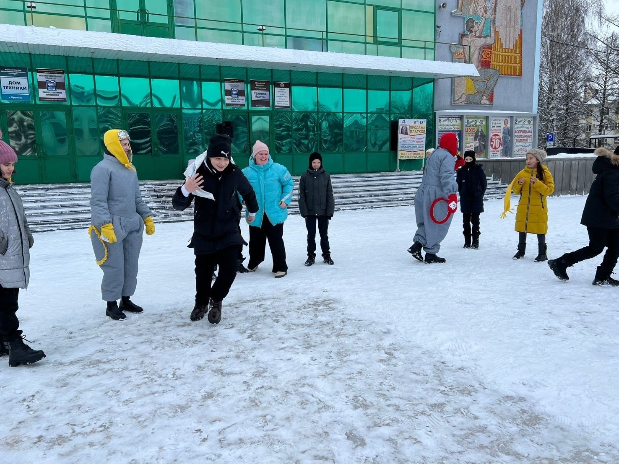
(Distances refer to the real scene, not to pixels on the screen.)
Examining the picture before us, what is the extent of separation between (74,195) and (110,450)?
12305 mm

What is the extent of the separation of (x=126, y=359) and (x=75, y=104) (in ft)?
46.4

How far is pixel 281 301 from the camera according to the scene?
16.6 feet

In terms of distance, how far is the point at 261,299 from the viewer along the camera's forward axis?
5.15 metres

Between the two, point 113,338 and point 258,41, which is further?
point 258,41

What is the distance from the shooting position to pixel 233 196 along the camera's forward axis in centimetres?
436

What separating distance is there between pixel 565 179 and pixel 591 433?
55.5 feet

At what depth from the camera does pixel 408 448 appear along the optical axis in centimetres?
244

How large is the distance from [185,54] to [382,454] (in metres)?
14.5

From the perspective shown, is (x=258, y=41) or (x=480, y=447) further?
(x=258, y=41)

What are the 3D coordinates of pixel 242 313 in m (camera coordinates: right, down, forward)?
(-0.68, 0.83, 4.67)

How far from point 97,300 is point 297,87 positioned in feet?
47.9

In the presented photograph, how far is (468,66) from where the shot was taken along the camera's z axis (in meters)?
19.0

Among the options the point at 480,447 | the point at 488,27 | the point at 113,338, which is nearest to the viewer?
the point at 480,447

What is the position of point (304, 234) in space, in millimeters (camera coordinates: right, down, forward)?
(-106, 43, 9734)

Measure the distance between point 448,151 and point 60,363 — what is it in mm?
5524

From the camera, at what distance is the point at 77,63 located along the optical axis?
15.0 meters

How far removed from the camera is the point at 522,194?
6.97m

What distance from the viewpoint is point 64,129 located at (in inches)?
594

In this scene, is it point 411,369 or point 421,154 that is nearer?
point 411,369

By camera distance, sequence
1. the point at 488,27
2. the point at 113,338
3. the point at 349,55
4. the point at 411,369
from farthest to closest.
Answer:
the point at 488,27, the point at 349,55, the point at 113,338, the point at 411,369

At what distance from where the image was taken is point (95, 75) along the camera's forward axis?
15.3 m

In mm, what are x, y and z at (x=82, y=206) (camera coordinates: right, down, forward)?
(-6168, -696, 12389)
